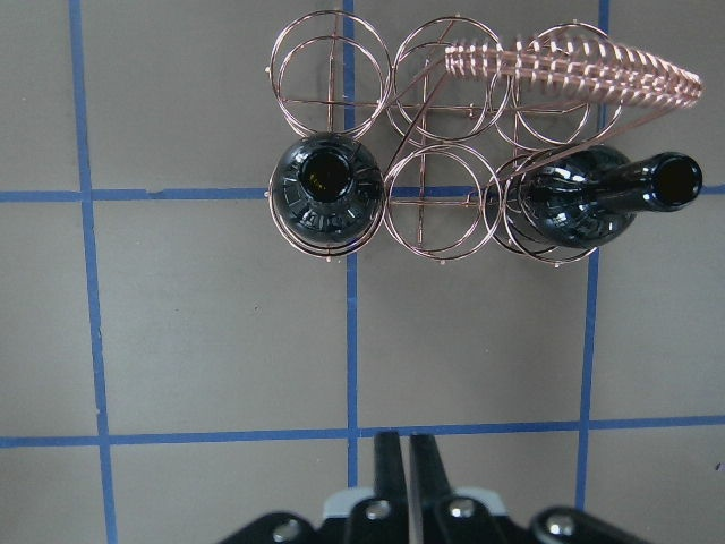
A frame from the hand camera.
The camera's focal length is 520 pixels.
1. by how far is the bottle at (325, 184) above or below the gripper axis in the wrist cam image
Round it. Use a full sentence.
The TCP, moving up or down in the tool frame to center on the bottle at (325, 184), needs to go 9 cm up.
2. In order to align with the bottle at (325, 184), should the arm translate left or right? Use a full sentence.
The lateral correction needed for the bottle at (325, 184) is to the left.
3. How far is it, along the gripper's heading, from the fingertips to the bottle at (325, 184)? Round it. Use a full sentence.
Counting only the direction the gripper points, the bottle at (325, 184) is ahead of the jaw tips by 9 cm.
